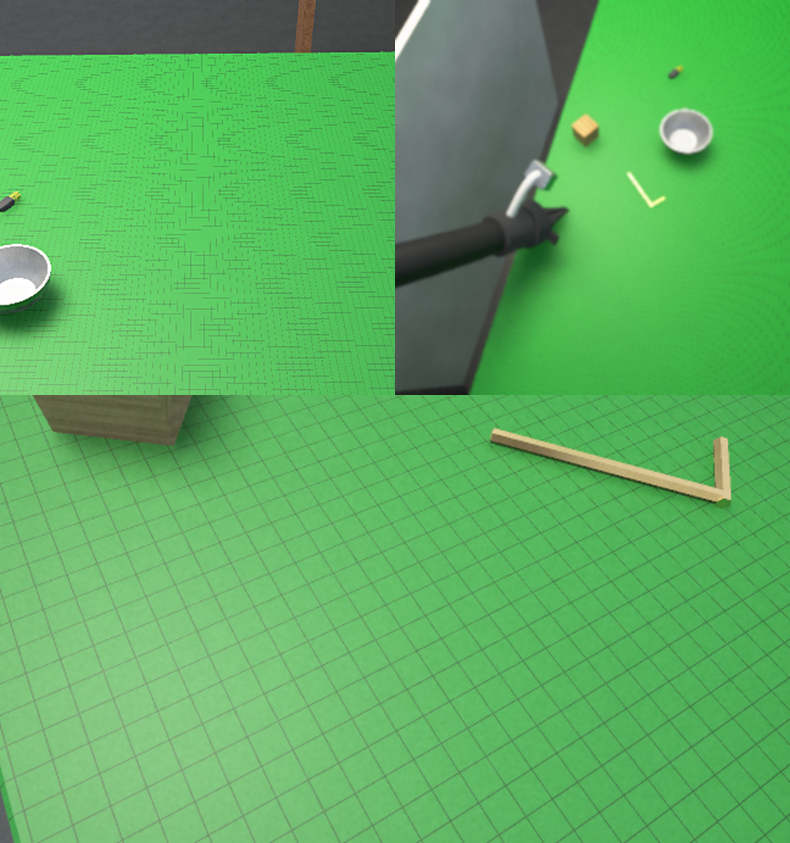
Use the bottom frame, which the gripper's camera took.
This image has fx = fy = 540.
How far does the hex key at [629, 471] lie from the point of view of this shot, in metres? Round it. About 0.19 m
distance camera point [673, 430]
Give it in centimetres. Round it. About 21 cm
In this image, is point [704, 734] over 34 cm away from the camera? No
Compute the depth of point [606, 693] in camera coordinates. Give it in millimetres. About 152 mm
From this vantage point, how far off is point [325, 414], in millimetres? About 194 mm
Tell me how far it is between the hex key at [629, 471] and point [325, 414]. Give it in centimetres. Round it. About 11 cm
